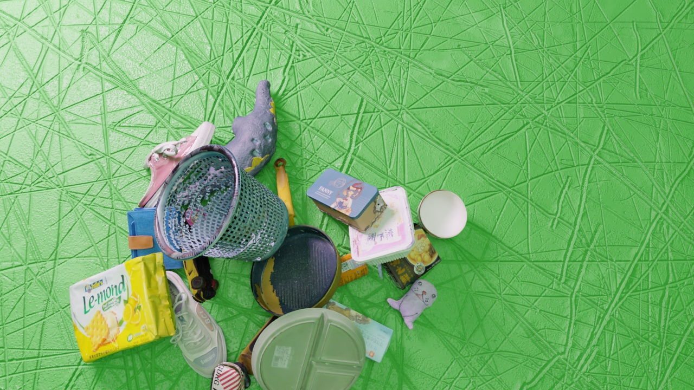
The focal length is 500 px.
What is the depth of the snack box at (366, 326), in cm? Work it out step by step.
Endpoints: (324, 306), (390, 340)
True size: about 15.8 cm
Size in pixels = sqrt((390 - 324)^2 + (340 - 306)^2) = 74 px
Distance from the camera = focal length * true size / size in pixels = 500 * 15.8 / 74 = 106.8 cm
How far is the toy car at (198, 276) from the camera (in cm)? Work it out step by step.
Endpoints: (193, 258), (210, 299)
True size: about 9.1 cm
Size in pixels = sqrt((210 - 193)^2 + (299 - 258)^2) = 44 px
Distance from the camera = focal length * true size / size in pixels = 500 * 9.1 / 44 = 103.4 cm
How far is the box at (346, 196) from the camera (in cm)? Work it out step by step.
Endpoints: (315, 181), (380, 215)
True size: about 16.1 cm
Size in pixels = sqrt((380 - 315)^2 + (215 - 181)^2) = 73 px
Distance from the camera = focal length * true size / size in pixels = 500 * 16.1 / 73 = 110.3 cm
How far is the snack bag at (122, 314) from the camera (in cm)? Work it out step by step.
Endpoints: (72, 324), (170, 293)
True size: about 19.5 cm
Size in pixels = sqrt((170 - 72)^2 + (324 - 293)^2) = 103 px
Distance from the camera = focal length * true size / size in pixels = 500 * 19.5 / 103 = 94.7 cm
